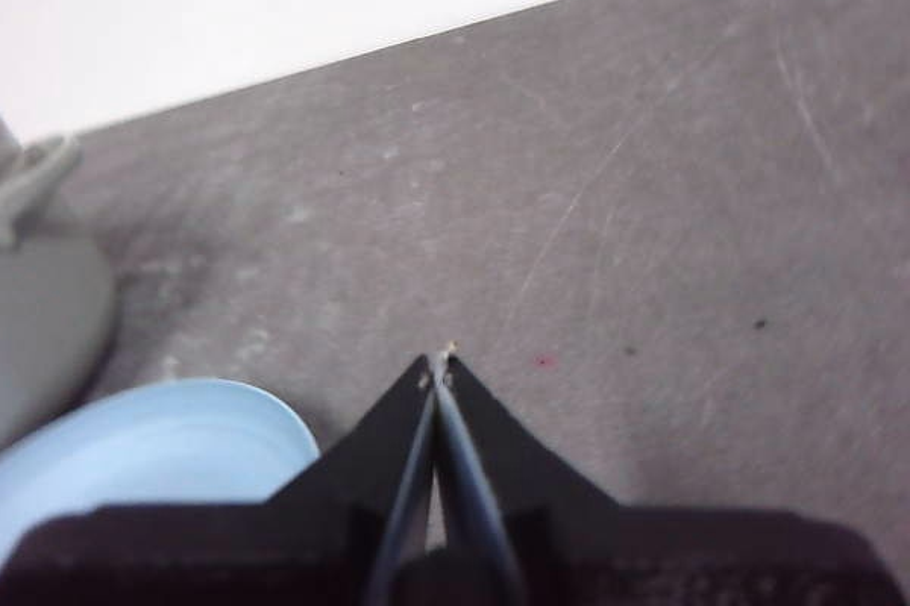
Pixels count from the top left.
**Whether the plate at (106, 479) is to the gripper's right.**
No

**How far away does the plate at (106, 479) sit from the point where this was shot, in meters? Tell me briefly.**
0.309 m.

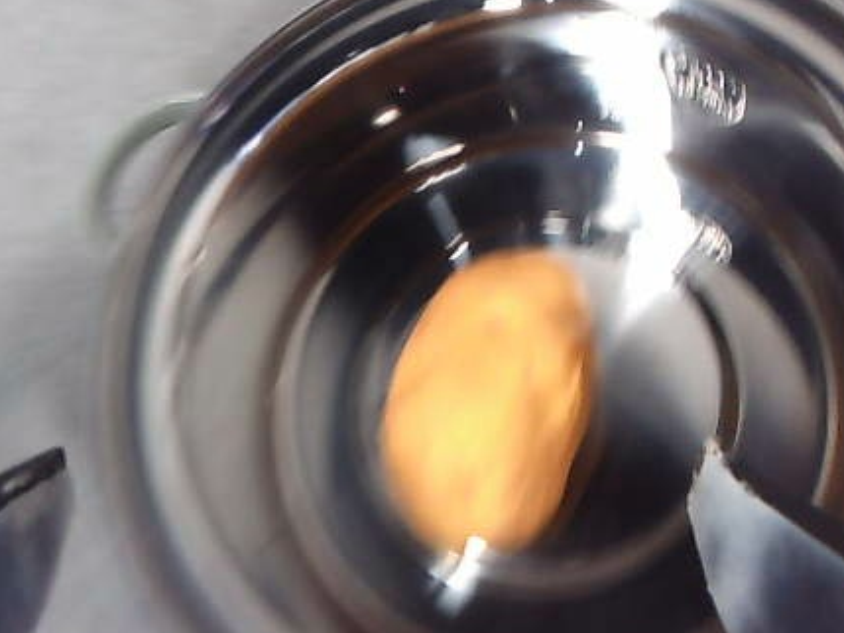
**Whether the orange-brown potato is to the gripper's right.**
Yes

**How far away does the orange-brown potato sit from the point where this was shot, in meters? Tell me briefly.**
0.253 m.

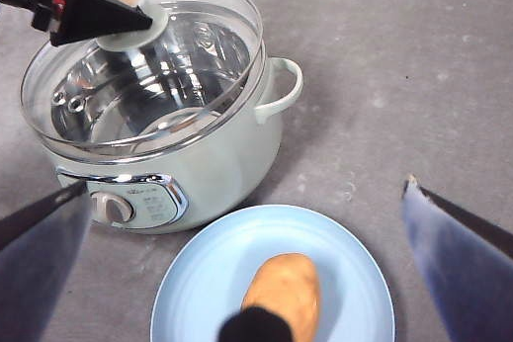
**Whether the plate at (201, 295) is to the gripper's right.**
No

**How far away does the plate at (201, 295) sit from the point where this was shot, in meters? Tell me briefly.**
0.408 m.

